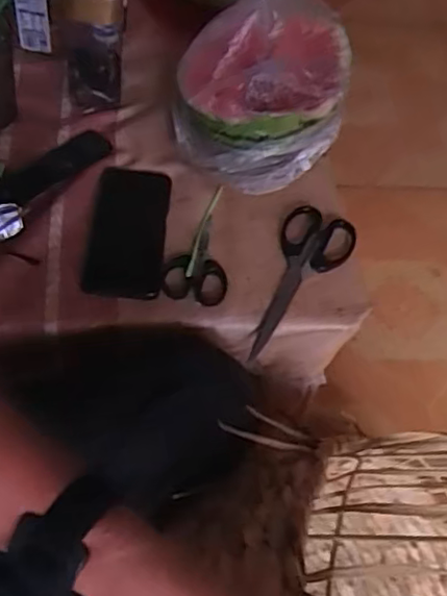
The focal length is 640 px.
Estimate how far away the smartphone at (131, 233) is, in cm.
66.8
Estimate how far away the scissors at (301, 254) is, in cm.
64.8
